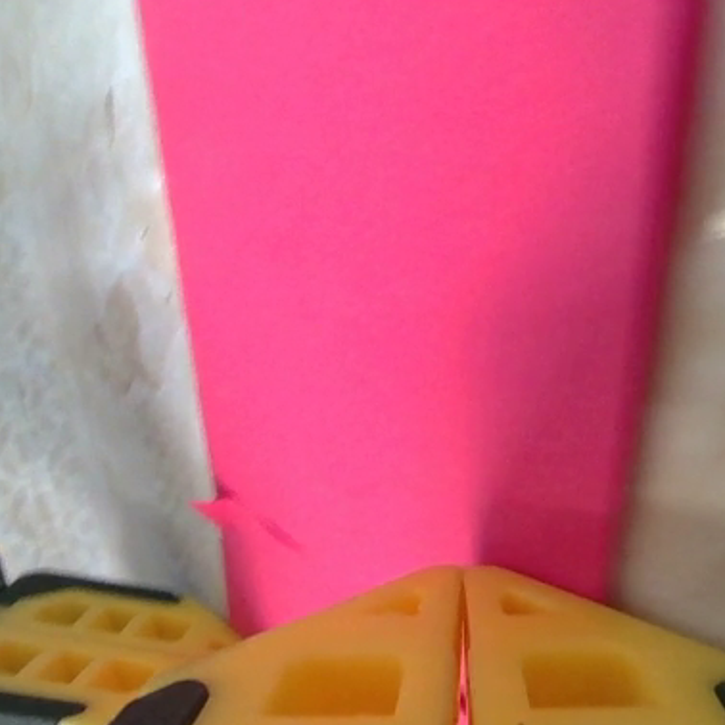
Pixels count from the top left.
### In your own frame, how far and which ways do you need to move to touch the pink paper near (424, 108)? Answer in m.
0.004 m to the left / 0.058 m up / 0.011 m forward

